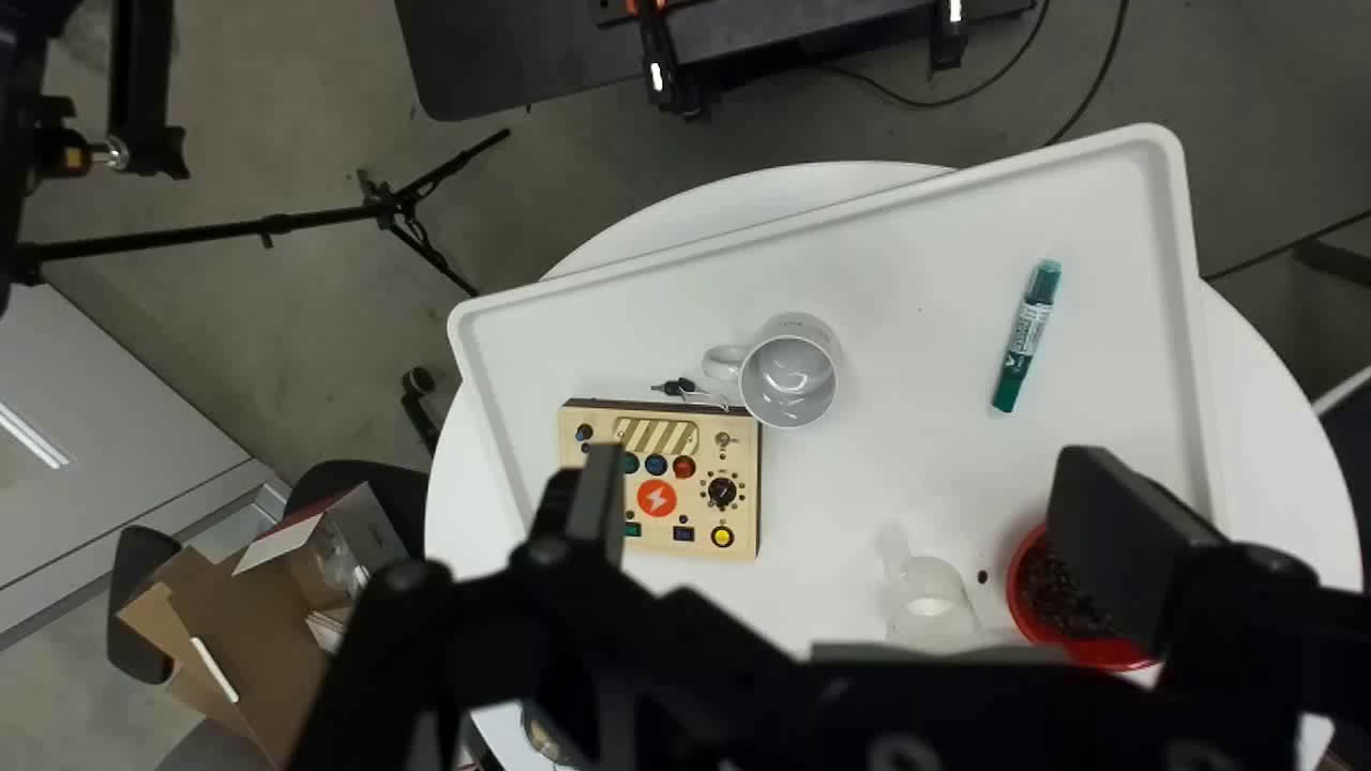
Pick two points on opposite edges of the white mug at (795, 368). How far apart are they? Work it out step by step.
Physical span ≈ 9.2 cm
Endpoints: (741, 396), (838, 347)
Span in pixels = √((838 − 741)² + (396 − 347)²) = 109 px
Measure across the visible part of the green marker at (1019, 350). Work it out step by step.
Physical span ≈ 13.5 cm
Endpoints: (998, 409), (1052, 261)
Span in pixels = √((1052 − 998)² + (409 − 261)²) = 158 px
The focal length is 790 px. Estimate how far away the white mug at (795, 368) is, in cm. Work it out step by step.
Depth = focal length × physical span ÷ span in pixels = 790 × 9.2 ÷ 109 = 66.7 cm
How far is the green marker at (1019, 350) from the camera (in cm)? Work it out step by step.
Depth = focal length × physical span ÷ span in pixels = 790 × 13.5 ÷ 158 = 67.5 cm
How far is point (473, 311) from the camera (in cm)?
79.2
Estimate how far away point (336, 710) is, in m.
0.087
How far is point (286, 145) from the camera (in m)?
1.616
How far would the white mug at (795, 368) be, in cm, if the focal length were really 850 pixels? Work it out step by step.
Depth = focal length × physical span ÷ span in pixels = 850 × 9.2 ÷ 109 = 71.7 cm
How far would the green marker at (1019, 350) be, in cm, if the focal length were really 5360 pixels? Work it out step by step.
Depth = focal length × physical span ÷ span in pixels = 5360 × 13.5 ÷ 158 = 458.0 cm
